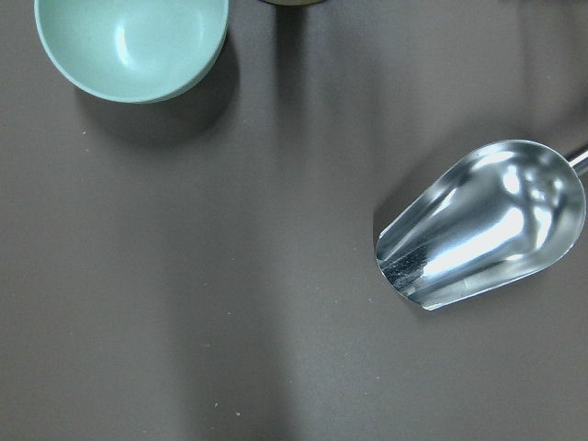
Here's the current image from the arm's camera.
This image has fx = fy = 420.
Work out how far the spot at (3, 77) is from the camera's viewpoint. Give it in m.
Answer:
The spot at (3, 77) sits about 0.344 metres away.
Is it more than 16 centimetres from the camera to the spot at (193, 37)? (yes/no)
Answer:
yes
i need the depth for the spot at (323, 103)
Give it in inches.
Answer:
Roughly 13.3 inches.
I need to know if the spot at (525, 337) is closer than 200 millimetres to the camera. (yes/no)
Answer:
no
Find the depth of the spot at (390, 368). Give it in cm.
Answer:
It's about 34.2 centimetres away.
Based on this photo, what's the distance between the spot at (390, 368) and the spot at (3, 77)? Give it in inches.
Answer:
I'd say 15.5 inches.
